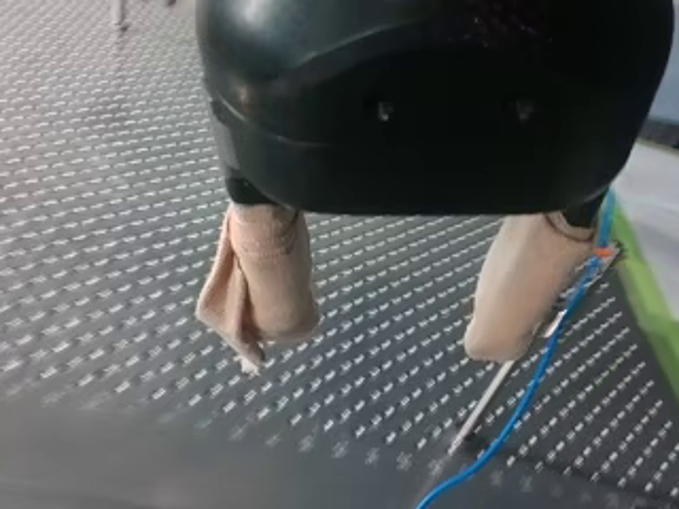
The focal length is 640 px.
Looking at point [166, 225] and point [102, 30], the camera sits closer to point [166, 225].
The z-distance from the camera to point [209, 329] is 42.0 cm.
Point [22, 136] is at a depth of 52.7 cm.
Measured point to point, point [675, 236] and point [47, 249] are 64.7 cm apart.
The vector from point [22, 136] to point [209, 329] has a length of 24.5 cm.
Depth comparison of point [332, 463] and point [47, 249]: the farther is point [47, 249].
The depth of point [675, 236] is 72.8 cm.
